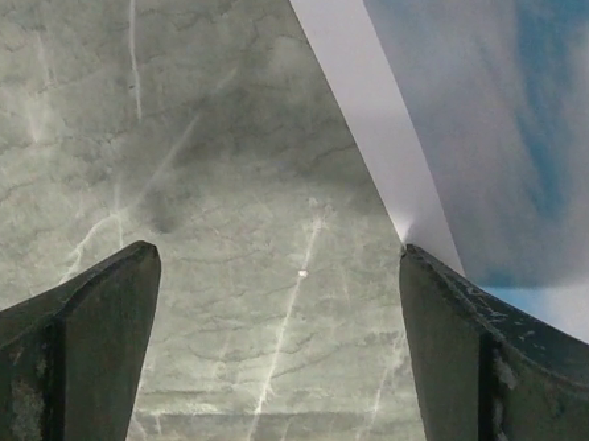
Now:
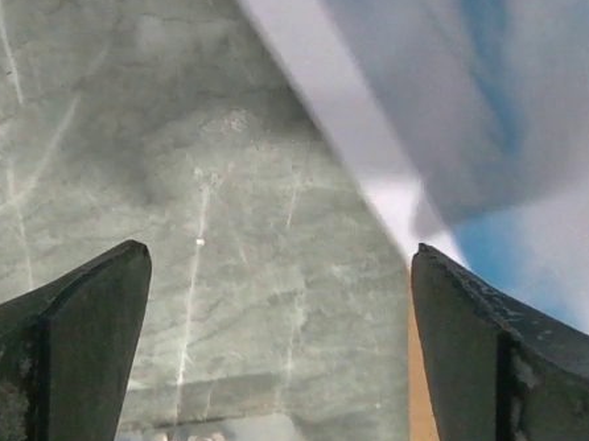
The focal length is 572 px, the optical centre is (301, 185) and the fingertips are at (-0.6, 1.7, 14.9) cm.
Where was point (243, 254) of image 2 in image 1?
[346, 290]
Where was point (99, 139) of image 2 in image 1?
[214, 160]
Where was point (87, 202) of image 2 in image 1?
[191, 223]
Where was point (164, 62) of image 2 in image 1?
[295, 86]
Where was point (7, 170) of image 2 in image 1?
[114, 184]
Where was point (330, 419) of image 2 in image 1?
out of view
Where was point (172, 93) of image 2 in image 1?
[298, 118]
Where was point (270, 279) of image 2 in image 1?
[370, 318]
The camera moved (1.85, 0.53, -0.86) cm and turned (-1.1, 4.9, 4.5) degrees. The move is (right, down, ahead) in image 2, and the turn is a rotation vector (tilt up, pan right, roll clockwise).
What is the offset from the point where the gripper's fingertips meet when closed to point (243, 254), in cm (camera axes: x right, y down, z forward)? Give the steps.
Match in image 1: (346, 290)
Lens distortion: small
Without the rotation = (346, 290) rotated by (1.1, -4.9, -4.5) degrees = (305, 276)
Shift in x = 305 − 243 = 62 px
Pixels from centre = 305 − 301 = 4 px
Depth = (focal length × move right − pixels from centre × move ahead) ÷ shift = (572 × 1.85 − 4 × (-0.86)) ÷ 62 = (1058.2 − (-3.44)) ÷ 62 = 1061.64 ÷ 62 = 17.1 cm
Right of the camera = (x − centre x) × depth ÷ focal length = (243 − 301) × 17.1 ÷ 572 = -1.7 cm
Down from the camera = (y − centre y) × depth ÷ focal length = (254 − 185) × 17.1 ÷ 572 = 2.1 cm
From the fingertips = (right, down, depth) − fingertips = (-1.7, 2.1, 17.1) − (-0.6, 1.7, 14.9) = (-1.1, 0.4, 2.2) cm
If I closed now, would that point be between the fingertips? no
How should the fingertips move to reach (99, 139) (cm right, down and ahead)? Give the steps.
Match in image 1: (214, 160)
Lens distortion: small
Without the rotation = (214, 160) rotated by (1.1, -4.9, -4.5) degrees = (161, 157)
Shift in x = 161 − 99 = 62 px
Pixels from centre = 161 − 301 = -140 px
Depth = (focal length × move right − pixels from centre × move ahead) ÷ shift = (572 × 1.85 − (-140) × (-0.86)) ÷ 62 = (1058.2 − 120.4) ÷ 62 = 937.8 ÷ 62 = 15.1 cm
Right of the camera = (x − centre x) × depth ÷ focal length = (99 − 301) × 15.1 ÷ 572 = -5.3 cm
Down from the camera = (y − centre y) × depth ÷ focal length = (139 − 185) × 15.1 ÷ 572 = -1.2 cm
From the fingertips = (right, down, depth) − fingertips = (-5.3, -1.2, 15.1) − (-0.6, 1.7, 14.9) = (-4.7, -2.9, 0.2) cm
If I closed now, would that point be between the fingertips? no
